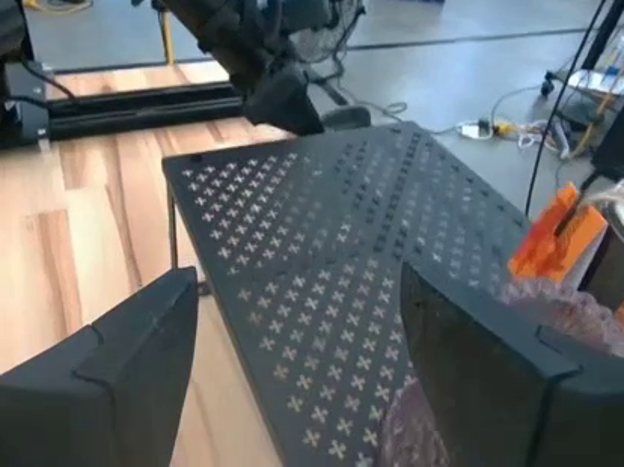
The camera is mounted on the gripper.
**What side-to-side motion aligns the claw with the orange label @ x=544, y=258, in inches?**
right by 4.4

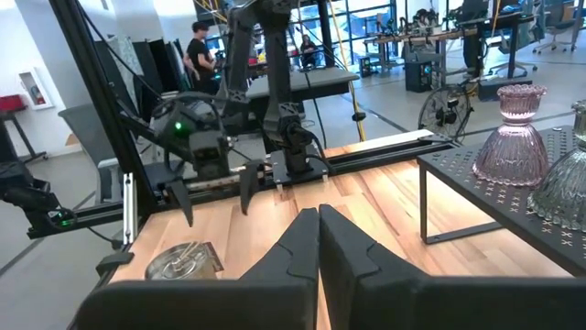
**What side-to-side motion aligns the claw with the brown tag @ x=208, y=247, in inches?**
left by 4.7

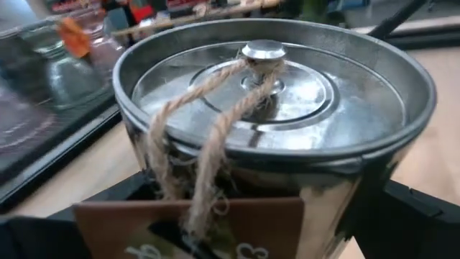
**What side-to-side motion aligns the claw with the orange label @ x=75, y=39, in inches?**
left by 8.6

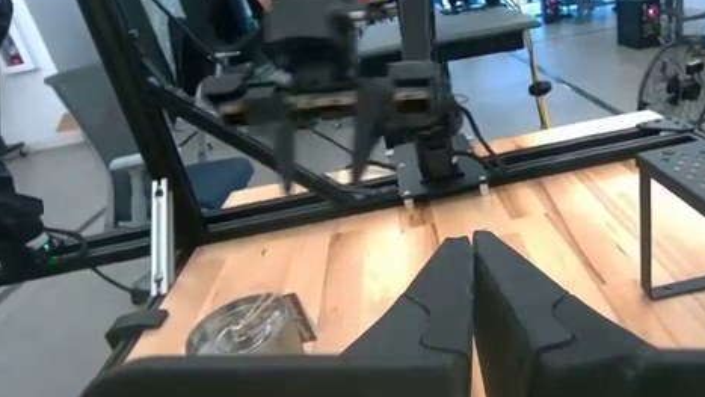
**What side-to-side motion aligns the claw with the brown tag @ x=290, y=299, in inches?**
left by 4.7

